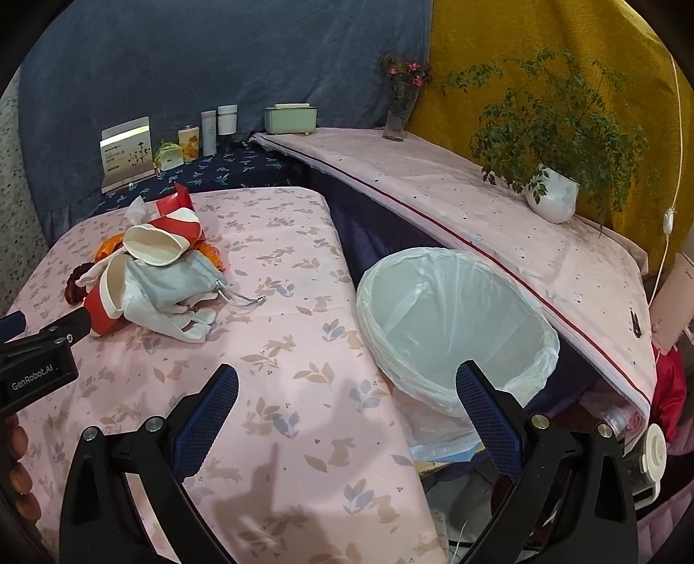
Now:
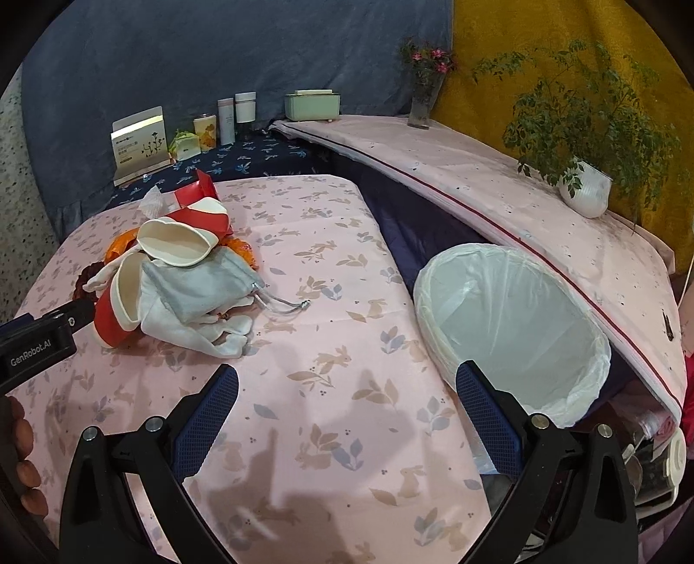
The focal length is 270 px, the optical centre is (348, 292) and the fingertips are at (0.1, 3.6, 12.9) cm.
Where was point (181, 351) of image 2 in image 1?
[156, 337]
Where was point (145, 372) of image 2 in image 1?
[125, 354]
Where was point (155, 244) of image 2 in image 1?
[137, 247]
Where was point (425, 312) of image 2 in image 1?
[363, 306]
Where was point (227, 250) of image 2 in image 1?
[198, 253]
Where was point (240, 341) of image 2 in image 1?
[204, 329]
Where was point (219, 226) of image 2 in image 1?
[192, 233]
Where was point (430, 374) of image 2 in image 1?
[364, 360]
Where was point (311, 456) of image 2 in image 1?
[255, 424]
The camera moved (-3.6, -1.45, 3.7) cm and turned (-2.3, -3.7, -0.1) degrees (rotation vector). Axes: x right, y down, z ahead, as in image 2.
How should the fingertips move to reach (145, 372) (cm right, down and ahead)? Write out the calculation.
Same point in image 1: (125, 354)
Lens distortion: large, but it has little effect on this depth
Corrected for the turn = (125, 354) rotated by (2.3, 3.7, 0.1) degrees = (154, 340)
Disparity in y = 340 - 372 = -32 px
Pixels from centre = 340 - 292 = 48 px
Depth = (focal length · move down - pixels from centre · move ahead) / disparity = (270 · (-1.45) - 48 · 3.7) / (-32) = (-391.5 - 177.6) / (-32) = -569.1 / (-32) = 17.8 cm
Right of the camera ≈ -17.9 cm
Down from the camera ≈ 7.0 cm
From the fingertips = (right, down, depth) - fingertips = (-17.9, 7.0, 17.8) - (0.1, 3.6, 12.9) = (-18.0, 3.4, 4.9) cm
Would closing now pinch that exact spot? no
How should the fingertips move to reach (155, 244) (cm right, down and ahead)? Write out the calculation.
Same point in image 1: (137, 247)
Lens distortion: too large to triangulate
Depth ≈ 20.5 cm
Right of the camera ≈ -18.5 cm
Down from the camera ≈ -4.5 cm
From the fingertips = (right, down, depth) - fingertips = (-18.5, -4.5, 20.5) - (0.1, 3.6, 12.9) = (-18.6, -8.1, 7.6) cm
Would closing now pinch that exact spot? no
